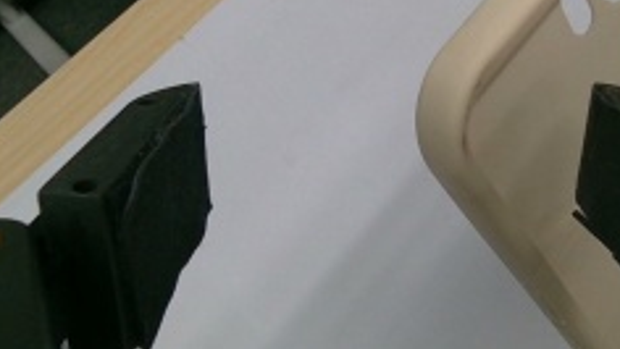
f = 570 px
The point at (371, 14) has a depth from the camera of 36.4 cm.
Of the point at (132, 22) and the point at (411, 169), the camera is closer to the point at (411, 169).
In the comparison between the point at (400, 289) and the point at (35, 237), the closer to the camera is the point at (35, 237).
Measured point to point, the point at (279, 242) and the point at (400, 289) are 7.0 cm apart.
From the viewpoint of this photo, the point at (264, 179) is 32.8 cm away.
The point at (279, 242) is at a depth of 30.7 cm.
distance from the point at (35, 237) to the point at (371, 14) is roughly 32.0 cm
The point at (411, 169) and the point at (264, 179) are 8.4 cm apart.
